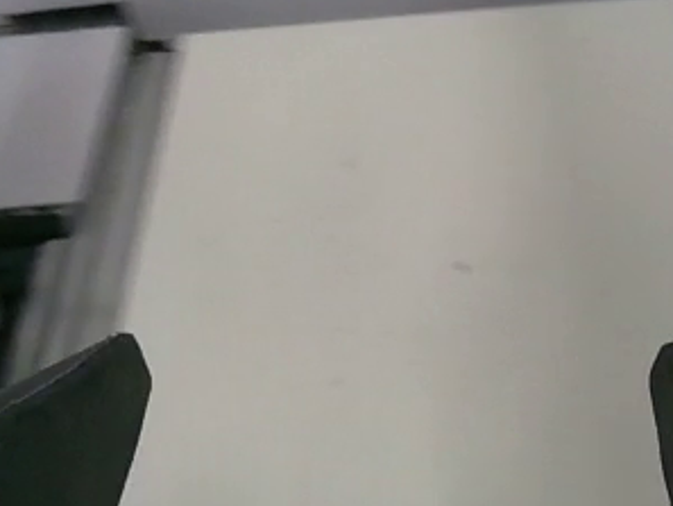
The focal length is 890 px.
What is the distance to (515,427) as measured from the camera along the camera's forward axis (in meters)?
0.46

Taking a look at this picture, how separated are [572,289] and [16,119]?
1.368 ft

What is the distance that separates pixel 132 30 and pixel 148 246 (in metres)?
0.24

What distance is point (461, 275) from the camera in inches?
20.51

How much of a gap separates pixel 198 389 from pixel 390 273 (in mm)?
129

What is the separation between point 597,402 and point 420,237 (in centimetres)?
15.1

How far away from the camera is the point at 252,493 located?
0.46m

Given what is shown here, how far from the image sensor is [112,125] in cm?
66.8

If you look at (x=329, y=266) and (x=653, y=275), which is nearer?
(x=653, y=275)

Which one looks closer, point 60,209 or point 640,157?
point 640,157

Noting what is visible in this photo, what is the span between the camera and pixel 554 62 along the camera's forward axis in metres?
0.62

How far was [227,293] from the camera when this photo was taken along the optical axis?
21.25 inches

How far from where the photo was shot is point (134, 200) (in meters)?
0.60

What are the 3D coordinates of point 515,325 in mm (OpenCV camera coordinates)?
(101, 41, 493)

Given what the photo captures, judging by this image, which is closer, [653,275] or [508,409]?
[508,409]

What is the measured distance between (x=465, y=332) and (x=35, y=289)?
10.64 inches

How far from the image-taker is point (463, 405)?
0.47 m

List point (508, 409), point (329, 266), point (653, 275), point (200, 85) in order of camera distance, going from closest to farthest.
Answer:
point (508, 409), point (653, 275), point (329, 266), point (200, 85)

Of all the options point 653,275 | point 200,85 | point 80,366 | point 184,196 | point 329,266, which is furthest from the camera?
point 200,85

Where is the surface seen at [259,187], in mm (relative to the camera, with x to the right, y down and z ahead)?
(-49, -43, 590)

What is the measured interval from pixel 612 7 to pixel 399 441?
383 millimetres

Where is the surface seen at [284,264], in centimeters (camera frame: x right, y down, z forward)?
(-3.0, 0.7, 54.7)

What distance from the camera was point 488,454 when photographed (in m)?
0.45
